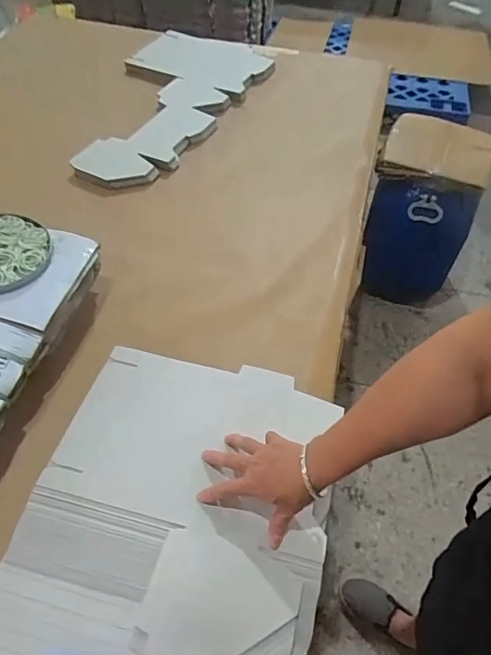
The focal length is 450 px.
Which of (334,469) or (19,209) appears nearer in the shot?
(334,469)

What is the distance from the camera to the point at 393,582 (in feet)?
3.784

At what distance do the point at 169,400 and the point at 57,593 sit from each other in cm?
27.1

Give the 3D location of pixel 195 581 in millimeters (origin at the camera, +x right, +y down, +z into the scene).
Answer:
(-56, 291, 513)

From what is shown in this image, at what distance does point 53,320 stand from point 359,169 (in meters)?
0.751

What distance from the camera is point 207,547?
1.765 ft

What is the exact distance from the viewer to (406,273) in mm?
1706

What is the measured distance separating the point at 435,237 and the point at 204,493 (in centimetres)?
137.8

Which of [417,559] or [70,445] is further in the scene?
[417,559]

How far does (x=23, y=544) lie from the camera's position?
54.6cm

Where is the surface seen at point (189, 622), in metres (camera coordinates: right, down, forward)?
(-0.060, 0.320, 0.487)

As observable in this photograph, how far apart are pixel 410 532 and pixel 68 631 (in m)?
0.999

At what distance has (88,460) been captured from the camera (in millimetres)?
608

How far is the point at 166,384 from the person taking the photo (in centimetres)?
68.9

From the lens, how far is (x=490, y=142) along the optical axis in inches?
57.67

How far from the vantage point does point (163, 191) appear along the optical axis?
103.3 centimetres

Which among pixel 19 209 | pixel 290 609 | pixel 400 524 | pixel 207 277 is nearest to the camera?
pixel 290 609

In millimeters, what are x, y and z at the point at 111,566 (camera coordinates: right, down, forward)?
(-158, 284, 536)

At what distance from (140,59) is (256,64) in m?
0.330

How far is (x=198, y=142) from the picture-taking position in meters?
1.098

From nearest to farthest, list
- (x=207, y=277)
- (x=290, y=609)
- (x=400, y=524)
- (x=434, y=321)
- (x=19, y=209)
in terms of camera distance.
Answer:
(x=290, y=609) < (x=207, y=277) < (x=19, y=209) < (x=400, y=524) < (x=434, y=321)

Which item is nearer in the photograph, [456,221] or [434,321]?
[456,221]

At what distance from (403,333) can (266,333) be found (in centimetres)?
103.0
